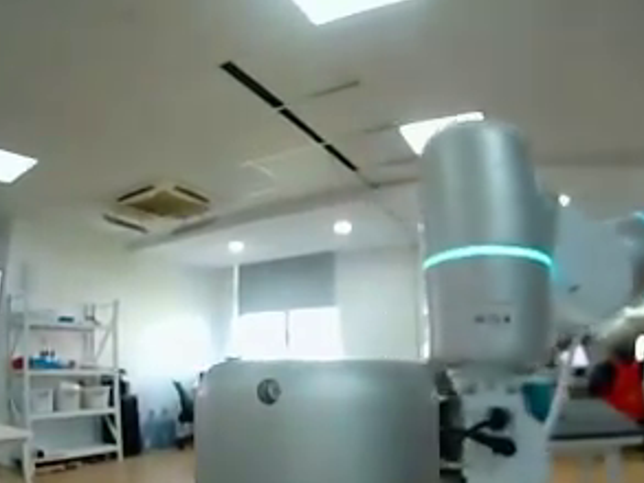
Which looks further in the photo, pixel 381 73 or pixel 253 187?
pixel 253 187

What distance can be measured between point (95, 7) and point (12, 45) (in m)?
0.569

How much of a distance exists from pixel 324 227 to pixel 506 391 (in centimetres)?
485.3

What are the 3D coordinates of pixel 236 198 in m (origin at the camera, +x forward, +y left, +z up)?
(4.501, 0.830, 0.432)

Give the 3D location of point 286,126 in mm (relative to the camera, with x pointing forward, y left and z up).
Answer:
(3220, 245, 821)

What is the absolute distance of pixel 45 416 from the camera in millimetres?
3627

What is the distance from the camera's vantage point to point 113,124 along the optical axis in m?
2.936

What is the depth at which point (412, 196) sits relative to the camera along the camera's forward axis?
4.314m

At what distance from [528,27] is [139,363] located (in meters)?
5.286

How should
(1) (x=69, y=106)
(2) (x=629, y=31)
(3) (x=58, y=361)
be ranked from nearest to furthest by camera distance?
(2) (x=629, y=31) → (1) (x=69, y=106) → (3) (x=58, y=361)

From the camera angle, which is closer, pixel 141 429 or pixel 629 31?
pixel 629 31

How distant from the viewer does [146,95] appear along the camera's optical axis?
8.772ft

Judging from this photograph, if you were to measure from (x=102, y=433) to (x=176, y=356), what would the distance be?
1531 millimetres

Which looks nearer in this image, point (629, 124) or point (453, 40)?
point (453, 40)

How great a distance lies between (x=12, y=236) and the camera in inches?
165.05

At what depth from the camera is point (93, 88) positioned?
2.513 metres

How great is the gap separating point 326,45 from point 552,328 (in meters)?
2.367

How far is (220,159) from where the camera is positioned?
364.0 centimetres

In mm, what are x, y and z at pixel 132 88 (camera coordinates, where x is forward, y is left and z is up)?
(2587, 1134, 974)

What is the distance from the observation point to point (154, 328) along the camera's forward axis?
18.366ft

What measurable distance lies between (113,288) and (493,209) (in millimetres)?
5579

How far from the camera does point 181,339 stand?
19.402ft

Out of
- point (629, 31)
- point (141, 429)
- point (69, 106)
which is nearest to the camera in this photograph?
point (629, 31)
